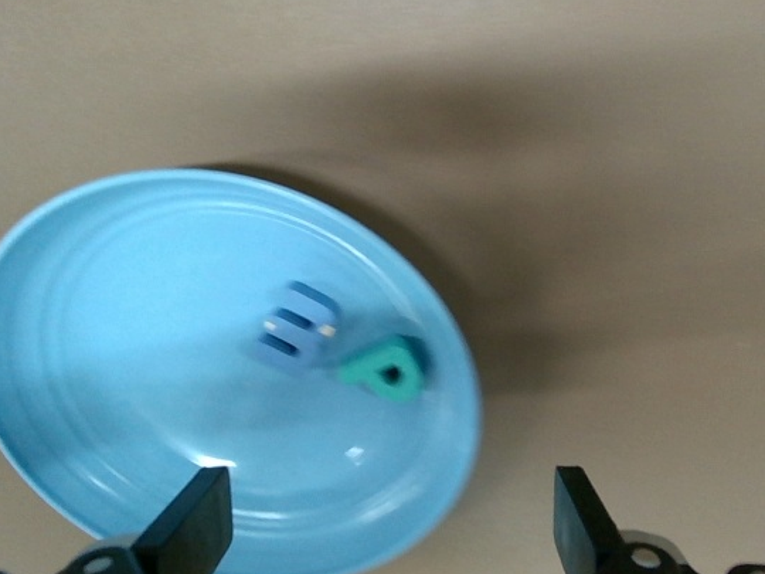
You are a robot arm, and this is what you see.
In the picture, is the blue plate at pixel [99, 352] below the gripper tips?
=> No
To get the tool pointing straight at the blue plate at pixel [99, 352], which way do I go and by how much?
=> Left by 12.5 centimeters; up by 2.4 centimeters
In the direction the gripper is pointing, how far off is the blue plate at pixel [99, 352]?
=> Around 6.1 centimeters
